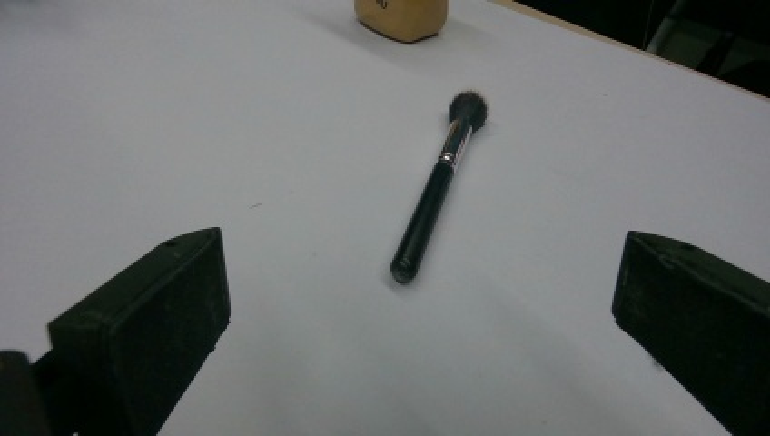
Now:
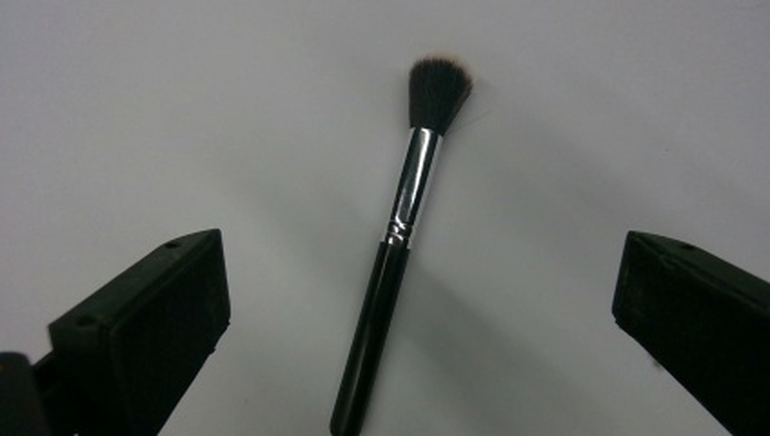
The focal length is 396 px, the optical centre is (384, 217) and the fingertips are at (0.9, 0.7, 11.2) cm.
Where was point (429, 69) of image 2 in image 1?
[467, 96]
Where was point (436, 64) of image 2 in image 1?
[472, 94]
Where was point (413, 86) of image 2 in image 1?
[454, 105]
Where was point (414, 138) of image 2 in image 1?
[457, 123]
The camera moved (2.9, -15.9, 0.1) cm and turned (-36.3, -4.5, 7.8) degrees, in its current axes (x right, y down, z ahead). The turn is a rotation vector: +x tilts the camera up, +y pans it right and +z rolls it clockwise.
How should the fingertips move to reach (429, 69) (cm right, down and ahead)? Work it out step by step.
Match in image 1: (467, 96)
Lens distortion: small
Without the rotation = (467, 96) rotated by (36.3, 4.5, -7.8) degrees = (511, -350)
Parallax in y = -350 − 69 = -419 px
Pixels from centre = -350 − 217 = -567 px
Depth = (focal length × move down − pixels from centre × move ahead) / parallax = (396 × (-15.9) − (-567) × 0.1) / (-419) = (-6296.4 − (-56.7)) / (-419) = -6239.7 / (-419) = 14.9 cm
Right of the camera = (x − centre x) × depth / focal length = (429 − 384) × 14.9 / 396 = 1.7 cm
Down from the camera = (y − centre y) × depth / focal length = (69 − 217) × 14.9 / 396 = -5.6 cm
From the fingertips = (right, down, depth) − fingertips = (1.7, -5.6, 14.9) − (0.9, 0.7, 11.2) = (0.8, -6.3, 3.7) cm
Between the fingers? no
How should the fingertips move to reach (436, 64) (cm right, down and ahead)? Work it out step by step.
Match in image 1: (472, 94)
Lens distortion: small
Without the rotation = (472, 94) rotated by (36.3, 4.5, -7.8) degrees = (520, -357)
Parallax in y = -357 − 64 = -421 px
Pixels from centre = -357 − 217 = -574 px
Depth = (focal length × move down − pixels from centre × move ahead) / parallax = (396 × (-15.9) − (-574) × 0.1) / (-421) = (-6296.4 − (-57.4)) / (-421) = -6239 / (-421) = 14.8 cm
Right of the camera = (x − centre x) × depth / focal length = (436 − 384) × 14.8 / 396 = 1.9 cm
Down from the camera = (y − centre y) × depth / focal length = (64 − 217) × 14.8 / 396 = -5.7 cm
From the fingertips = (right, down, depth) − fingertips = (1.9, -5.7, 14.8) − (0.9, 0.7, 11.2) = (1.0, -6.4, 3.6) cm
Between the fingers? no
